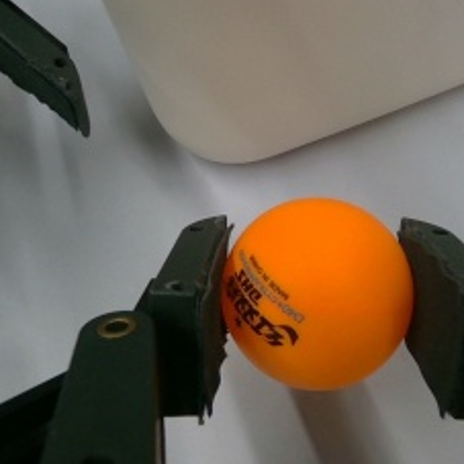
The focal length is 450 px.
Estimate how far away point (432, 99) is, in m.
0.187
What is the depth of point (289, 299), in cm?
6.9
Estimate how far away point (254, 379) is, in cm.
13.5
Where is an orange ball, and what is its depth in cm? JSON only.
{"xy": [319, 285], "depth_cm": 7.0}
